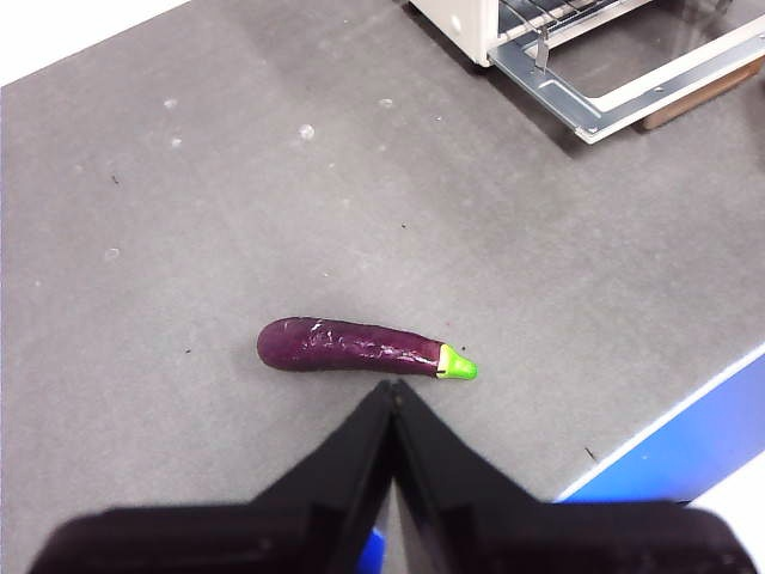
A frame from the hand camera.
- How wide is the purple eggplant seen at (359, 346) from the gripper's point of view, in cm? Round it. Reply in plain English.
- roughly 3 centimeters
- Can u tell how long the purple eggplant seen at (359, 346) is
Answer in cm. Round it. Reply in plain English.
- Roughly 15 centimeters at its longest.
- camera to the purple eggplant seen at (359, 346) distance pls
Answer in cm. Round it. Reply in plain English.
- Estimated at 40 centimeters.
